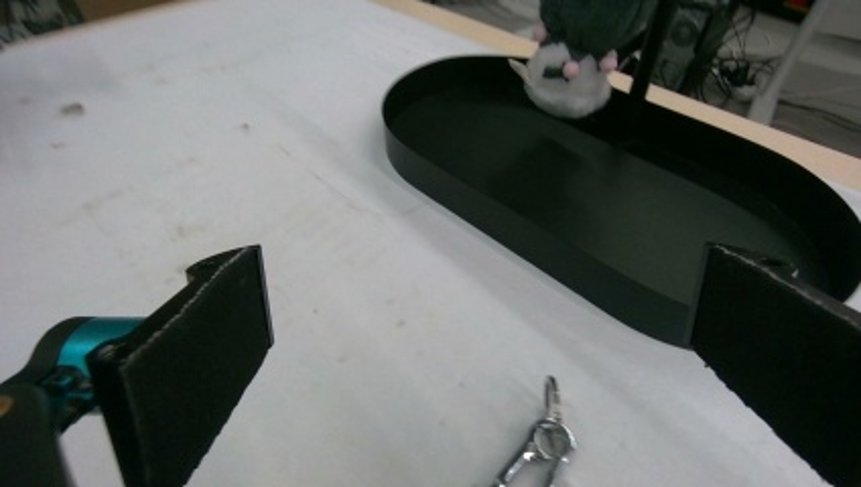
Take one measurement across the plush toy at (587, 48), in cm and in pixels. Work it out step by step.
Actual size ≈ 5.3 cm
Endpoints: (540, 24), (616, 63)
Size in the image = √((616 − 540)² + (63 − 24)²) = 85 px
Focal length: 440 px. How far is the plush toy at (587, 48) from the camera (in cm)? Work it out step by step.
Depth = focal length × actual size ÷ size in the image = 440 × 5.3 ÷ 85 = 27.4 cm
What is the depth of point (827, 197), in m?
0.243
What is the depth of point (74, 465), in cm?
17.7
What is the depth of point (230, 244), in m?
0.259
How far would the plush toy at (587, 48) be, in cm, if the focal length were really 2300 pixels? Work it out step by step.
Depth = focal length × actual size ÷ size in the image = 2300 × 5.3 ÷ 85 = 143.4 cm
